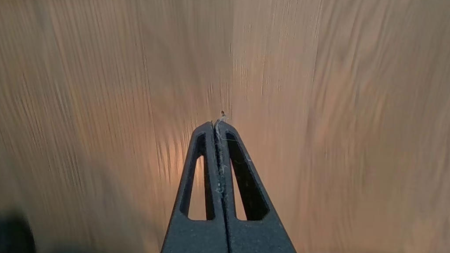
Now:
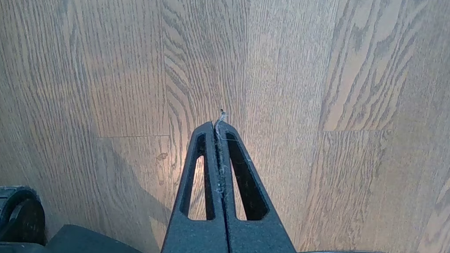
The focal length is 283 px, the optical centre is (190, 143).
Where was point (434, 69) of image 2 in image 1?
[416, 78]
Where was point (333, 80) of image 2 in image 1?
[318, 93]
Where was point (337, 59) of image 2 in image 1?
[322, 72]
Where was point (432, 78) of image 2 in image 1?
[414, 87]
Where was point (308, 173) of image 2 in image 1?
[297, 183]
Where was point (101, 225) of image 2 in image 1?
[92, 243]
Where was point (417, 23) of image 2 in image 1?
[399, 34]
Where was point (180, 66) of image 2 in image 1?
[164, 85]
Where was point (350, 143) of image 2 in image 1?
[337, 152]
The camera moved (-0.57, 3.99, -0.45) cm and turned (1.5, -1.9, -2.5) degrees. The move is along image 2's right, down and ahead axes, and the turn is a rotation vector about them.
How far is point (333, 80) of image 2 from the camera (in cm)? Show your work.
Match in image 1: (318, 93)
Lens distortion: small
Without the rotation = (318, 93) rotated by (-1.5, 1.9, 2.5) degrees = (331, 106)
Parallax in y = 106 - 80 = 26 px
Pixels from centre = 106 - 143 = -37 px
Depth = (focal length * move down - pixels from centre * move ahead) / parallax = (283 * 3.99 - (-37) * (-0.45)) / 26 = (1129.17 - 16.65) / 26 = 1112.52 / 26 = 42.8 cm
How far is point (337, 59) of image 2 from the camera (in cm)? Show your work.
Match in image 1: (322, 72)
Lens distortion: small
Without the rotation = (322, 72) rotated by (-1.5, 1.9, 2.5) degrees = (336, 85)
Parallax in y = 85 - 59 = 26 px
Pixels from centre = 85 - 143 = -58 px
Depth = (focal length * move down - pixels from centre * move ahead) / parallax = (283 * 3.99 - (-58) * (-0.45)) / 26 = (1129.17 - 26.1) / 26 = 1103.07 / 26 = 42.4 cm
